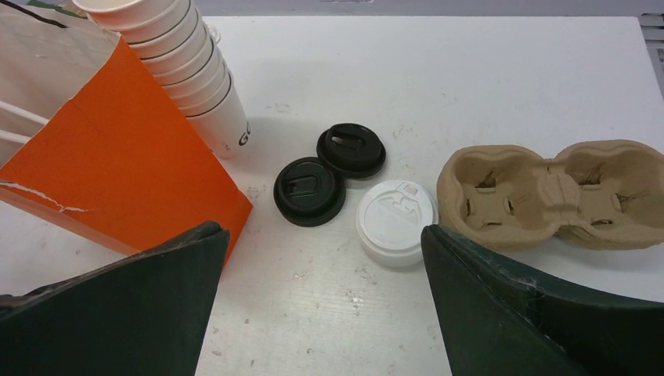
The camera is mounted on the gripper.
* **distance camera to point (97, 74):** 199 mm
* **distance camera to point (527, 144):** 431 mm
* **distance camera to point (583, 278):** 352 mm
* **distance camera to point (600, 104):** 443 mm
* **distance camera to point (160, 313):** 93 mm
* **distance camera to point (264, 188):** 453 mm
